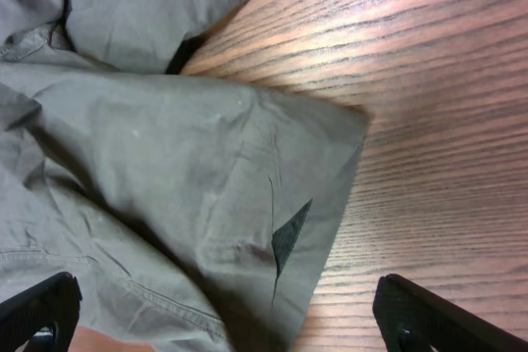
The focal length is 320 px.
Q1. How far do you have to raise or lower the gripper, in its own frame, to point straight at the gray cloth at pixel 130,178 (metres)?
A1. down: 0.03 m

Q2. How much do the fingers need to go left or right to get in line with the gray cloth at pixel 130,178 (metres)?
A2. left: 0.08 m

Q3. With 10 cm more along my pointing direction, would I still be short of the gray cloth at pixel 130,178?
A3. yes

